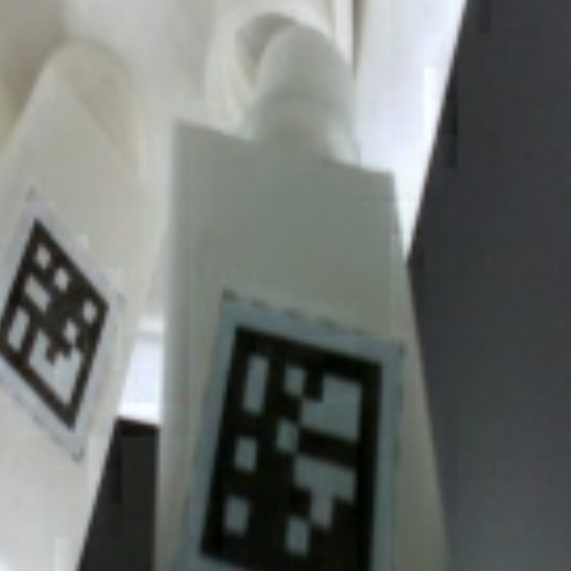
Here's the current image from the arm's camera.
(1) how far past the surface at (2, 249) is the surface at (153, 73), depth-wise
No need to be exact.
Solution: 4 centimeters
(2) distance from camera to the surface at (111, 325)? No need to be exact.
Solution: 15 centimeters
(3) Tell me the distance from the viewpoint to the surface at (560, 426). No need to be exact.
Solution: 24 centimeters
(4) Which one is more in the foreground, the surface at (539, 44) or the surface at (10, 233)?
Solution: the surface at (10, 233)
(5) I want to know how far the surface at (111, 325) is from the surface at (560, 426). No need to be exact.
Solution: 17 centimeters
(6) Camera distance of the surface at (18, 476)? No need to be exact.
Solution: 13 centimeters
